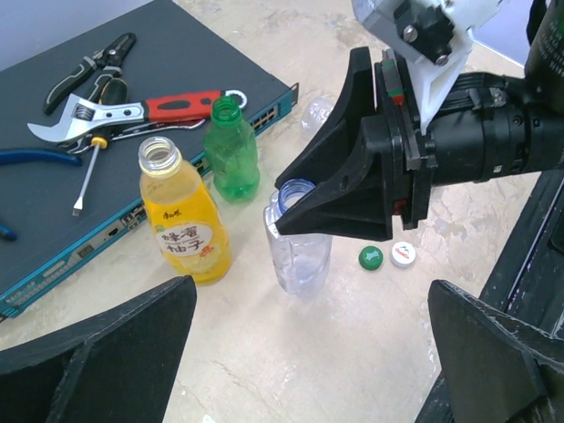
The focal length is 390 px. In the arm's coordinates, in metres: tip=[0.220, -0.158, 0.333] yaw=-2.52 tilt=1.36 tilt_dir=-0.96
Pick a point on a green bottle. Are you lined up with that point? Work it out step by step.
Green bottle: pixel (230, 136)
Where the gripper would land if lowered vertically: (296, 390)
Error right in the image ≈ -0.085 m
Error up in the image ≈ 0.234 m
Image right, in the arm's axes = (cos(yaw), sin(yaw)) = (cos(-2.52), sin(-2.52)) = (-0.813, -0.582)
Image up, in the arm's axes = (-sin(yaw), cos(yaw)) = (0.582, -0.813)
Move = error right · image right + error up · image up = -0.085 · (-0.813, -0.582) + 0.234 · (0.582, -0.813) = (0.205, -0.141) m
Target = tip + move = (0.220, -0.158) + (0.205, -0.141) = (0.425, -0.299) m
Length of the move = √(0.205² + (-0.141)²) = 0.249 m
Lined up (within 0.02 m)? 0.249 ≥ 0.02, so no
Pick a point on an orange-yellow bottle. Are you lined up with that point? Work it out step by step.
Orange-yellow bottle: pixel (184, 218)
Where the gripper would land if lowered vertically: (296, 390)
Error right in the image ≈ -0.109 m
Error up in the image ≈ 0.123 m
Image right, in the arm's axes = (cos(yaw), sin(yaw)) = (cos(-2.52), sin(-2.52)) = (-0.813, -0.582)
Image up, in the arm's axes = (-sin(yaw), cos(yaw)) = (0.582, -0.813)
Move = error right · image right + error up · image up = -0.109 · (-0.813, -0.582) + 0.123 · (0.582, -0.813) = (0.160, -0.037) m
Target = tip + move = (0.220, -0.158) + (0.160, -0.037) = (0.380, -0.195) m
Length of the move = √(0.160² + (-0.037)²) = 0.164 m
Lined up (within 0.02 m)? 0.164 ≥ 0.02, so no
